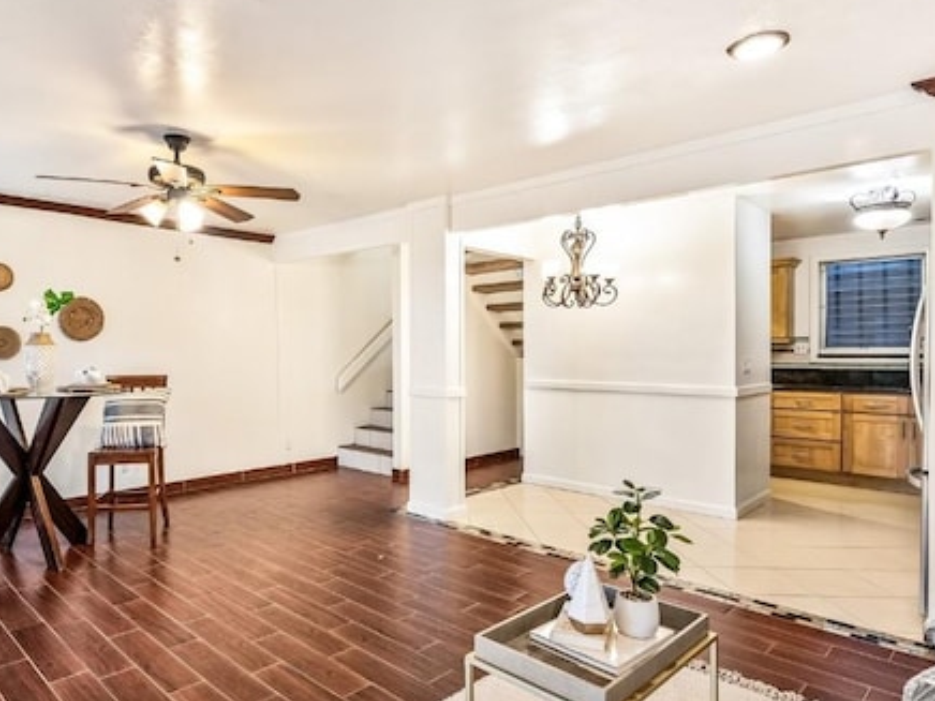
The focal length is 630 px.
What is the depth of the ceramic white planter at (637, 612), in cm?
162.7
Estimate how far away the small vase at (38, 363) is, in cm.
384.4
